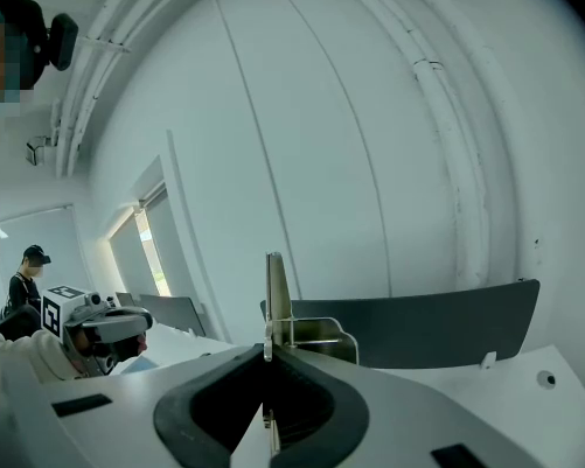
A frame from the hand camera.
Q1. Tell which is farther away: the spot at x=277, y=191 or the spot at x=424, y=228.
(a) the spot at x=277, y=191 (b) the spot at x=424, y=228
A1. a

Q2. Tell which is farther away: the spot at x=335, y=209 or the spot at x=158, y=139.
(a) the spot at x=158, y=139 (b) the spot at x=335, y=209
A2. a

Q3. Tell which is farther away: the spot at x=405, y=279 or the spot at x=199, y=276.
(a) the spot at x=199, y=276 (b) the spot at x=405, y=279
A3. a

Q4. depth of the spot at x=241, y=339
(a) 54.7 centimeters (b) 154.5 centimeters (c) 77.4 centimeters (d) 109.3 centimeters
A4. c

